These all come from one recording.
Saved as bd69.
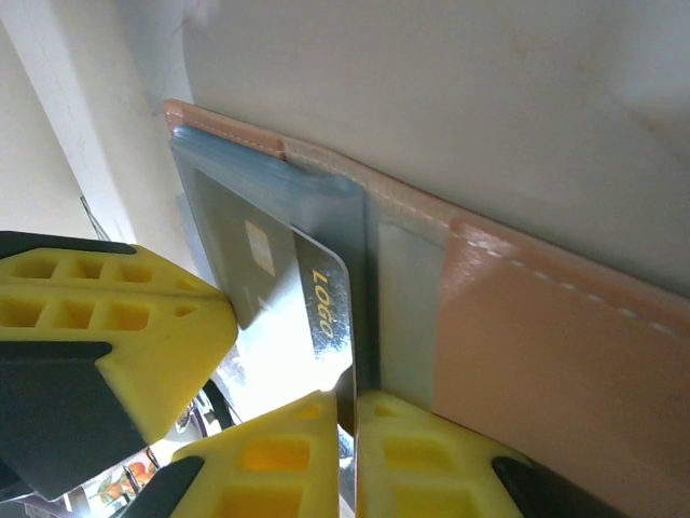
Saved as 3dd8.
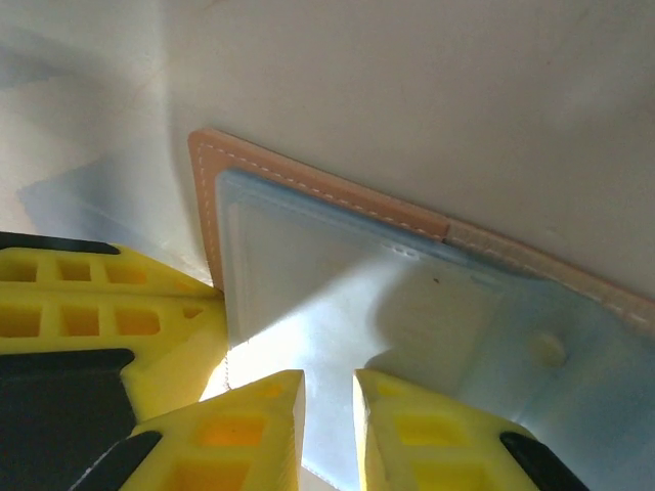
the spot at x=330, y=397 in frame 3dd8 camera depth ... 4.1 inches
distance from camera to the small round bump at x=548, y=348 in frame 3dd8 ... 2.6 inches
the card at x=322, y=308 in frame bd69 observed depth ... 3.3 inches
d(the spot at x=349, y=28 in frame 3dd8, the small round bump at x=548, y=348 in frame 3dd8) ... 2.4 inches
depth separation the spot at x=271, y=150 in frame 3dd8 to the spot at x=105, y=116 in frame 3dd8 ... 1.0 inches
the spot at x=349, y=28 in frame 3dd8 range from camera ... 2.4 inches
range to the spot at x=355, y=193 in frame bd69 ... 2.8 inches
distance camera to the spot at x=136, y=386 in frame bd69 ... 4.1 inches
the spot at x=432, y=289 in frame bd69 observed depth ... 2.6 inches
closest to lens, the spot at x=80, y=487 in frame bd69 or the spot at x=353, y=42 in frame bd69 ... the spot at x=353, y=42 in frame bd69
